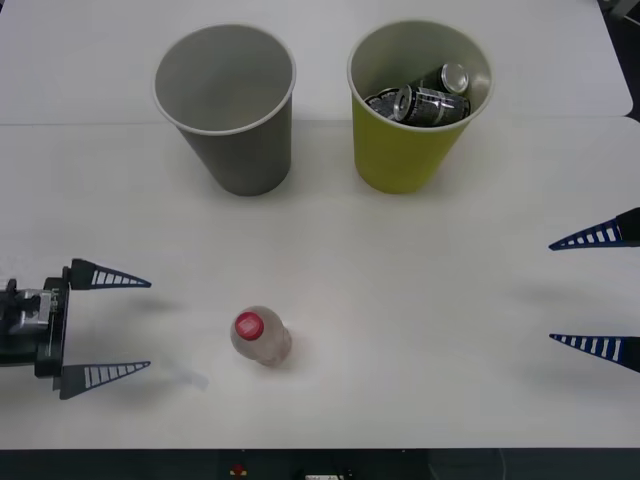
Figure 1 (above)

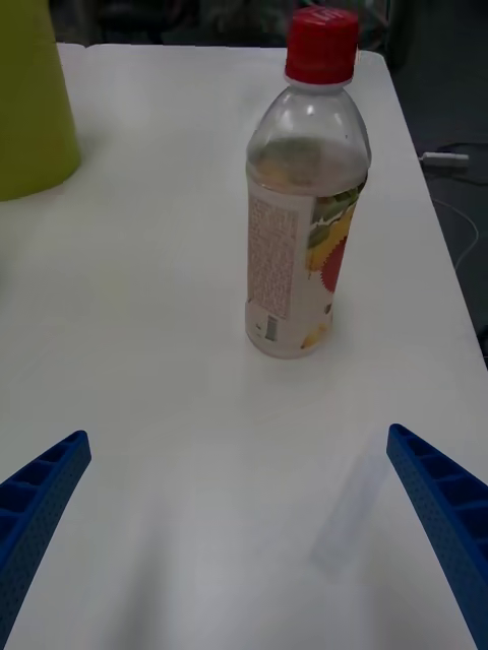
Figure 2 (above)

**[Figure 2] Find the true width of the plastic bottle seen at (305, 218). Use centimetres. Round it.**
6

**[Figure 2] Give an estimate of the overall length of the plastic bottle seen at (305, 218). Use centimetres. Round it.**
21

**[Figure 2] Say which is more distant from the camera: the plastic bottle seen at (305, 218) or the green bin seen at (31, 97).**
green bin

